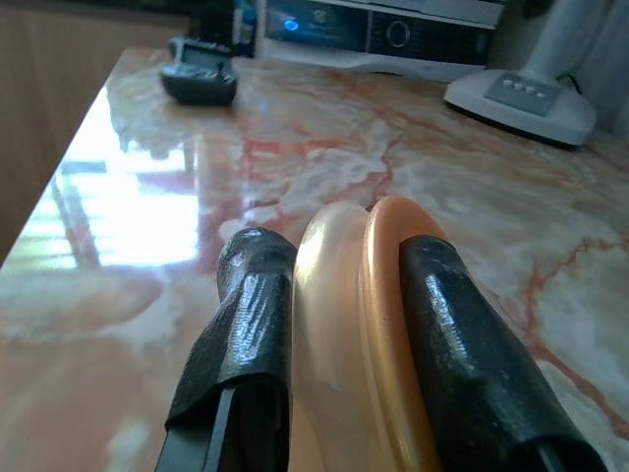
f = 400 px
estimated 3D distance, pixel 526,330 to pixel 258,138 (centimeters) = 32.6
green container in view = No.
